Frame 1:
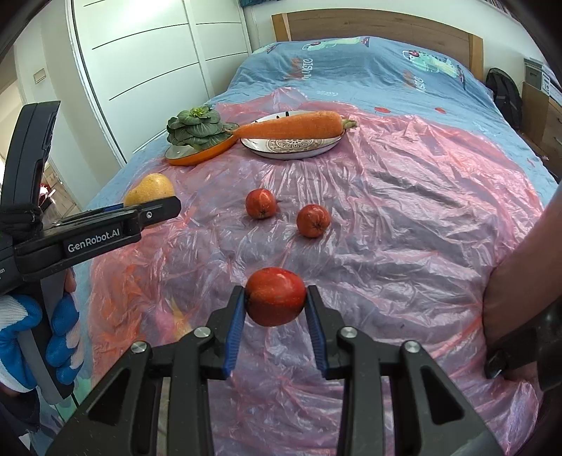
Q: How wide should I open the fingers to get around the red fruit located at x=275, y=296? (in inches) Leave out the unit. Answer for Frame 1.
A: 1.2
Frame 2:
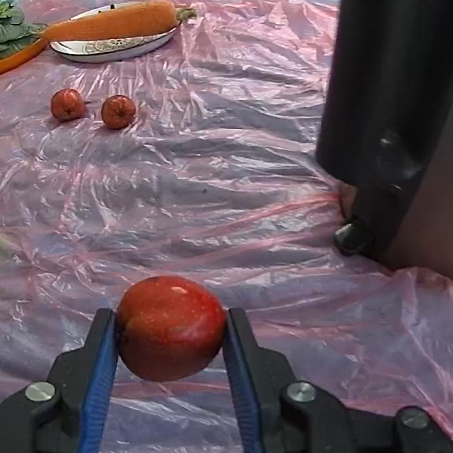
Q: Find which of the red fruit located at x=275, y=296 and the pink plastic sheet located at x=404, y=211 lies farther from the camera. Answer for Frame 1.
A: pink plastic sheet
